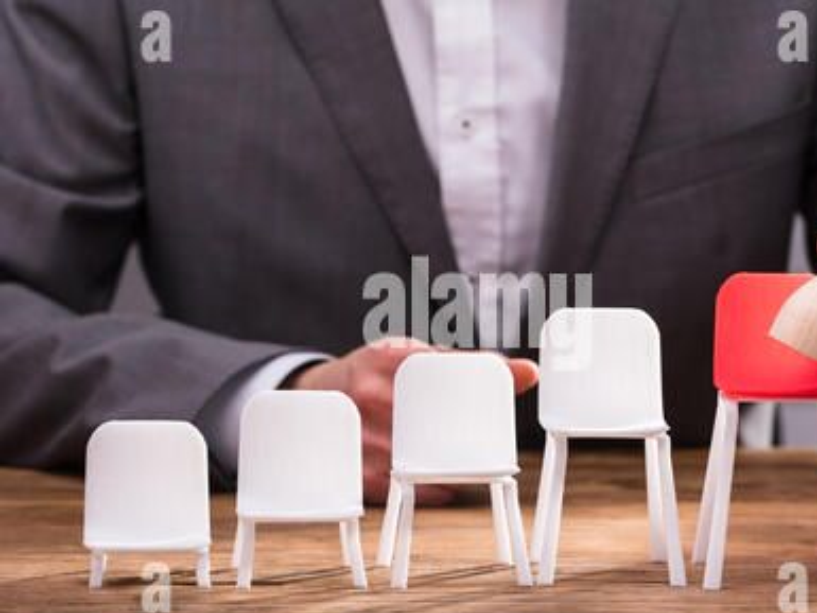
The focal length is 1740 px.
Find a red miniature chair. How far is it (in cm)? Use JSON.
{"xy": [754, 384], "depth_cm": 73.4}
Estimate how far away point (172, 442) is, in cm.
70.1
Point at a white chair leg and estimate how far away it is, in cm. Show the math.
Location: (722, 497)
Endpoints: (711, 588), (731, 401)
Apparent size = √((731 - 711)² + (588 - 401)²) = 188 px
True size ≈ 7.6 cm
Distance = focal length · true size / apparent size = 1740 · 7.6 / 188 = 70.3 cm
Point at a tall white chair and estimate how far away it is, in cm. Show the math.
Location: (603, 408)
Endpoints: (595, 310), (671, 584)
Apparent size = √((671 - 595)² + (584 - 310)²) = 284 px
True size ≈ 11.9 cm
Distance = focal length · true size / apparent size = 1740 · 11.9 / 284 = 72.9 cm
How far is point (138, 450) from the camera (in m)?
0.698
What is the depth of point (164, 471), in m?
0.697
